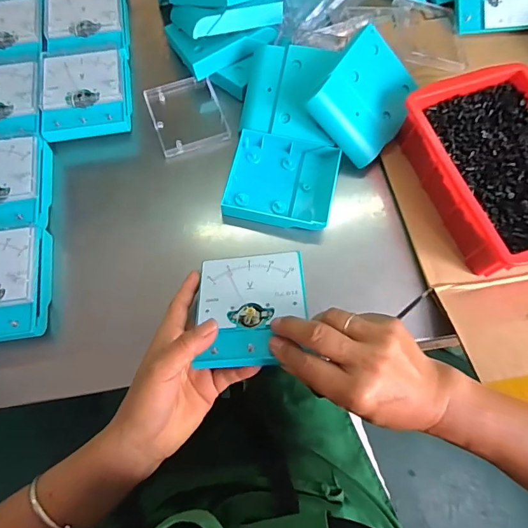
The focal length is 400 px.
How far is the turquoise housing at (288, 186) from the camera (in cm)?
45.4
